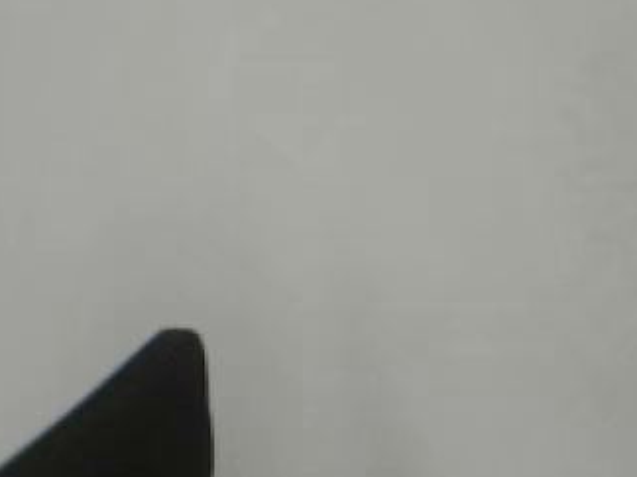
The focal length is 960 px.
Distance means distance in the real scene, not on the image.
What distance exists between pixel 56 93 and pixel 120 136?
0.055 m

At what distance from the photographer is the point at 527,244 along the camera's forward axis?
1.457 feet

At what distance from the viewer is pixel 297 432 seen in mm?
399

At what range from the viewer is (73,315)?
1.469ft

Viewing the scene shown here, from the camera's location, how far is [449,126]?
497 millimetres

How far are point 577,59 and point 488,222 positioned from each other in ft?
0.428

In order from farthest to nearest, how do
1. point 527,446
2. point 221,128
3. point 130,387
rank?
1. point 221,128
2. point 527,446
3. point 130,387

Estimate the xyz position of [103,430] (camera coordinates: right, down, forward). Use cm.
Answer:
(-2.0, 1.8, 9.9)

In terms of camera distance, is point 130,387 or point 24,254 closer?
point 130,387

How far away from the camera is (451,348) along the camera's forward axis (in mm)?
415

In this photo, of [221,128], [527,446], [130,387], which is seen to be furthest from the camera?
[221,128]

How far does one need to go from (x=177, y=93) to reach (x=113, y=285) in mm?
128

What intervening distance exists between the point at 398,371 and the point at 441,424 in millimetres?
30

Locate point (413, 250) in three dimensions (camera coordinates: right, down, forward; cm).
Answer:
(4.4, 0.6, 45.0)

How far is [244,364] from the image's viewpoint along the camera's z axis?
42.2 centimetres

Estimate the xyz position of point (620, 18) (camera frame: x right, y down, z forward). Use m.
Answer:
(0.176, -0.127, 0.540)

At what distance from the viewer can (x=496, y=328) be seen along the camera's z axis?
41.8cm

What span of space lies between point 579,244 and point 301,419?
0.148 metres

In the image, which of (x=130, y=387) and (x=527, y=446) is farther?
(x=527, y=446)

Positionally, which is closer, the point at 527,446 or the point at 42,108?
the point at 527,446

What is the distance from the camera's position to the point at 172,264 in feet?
1.509

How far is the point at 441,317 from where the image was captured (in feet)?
1.395
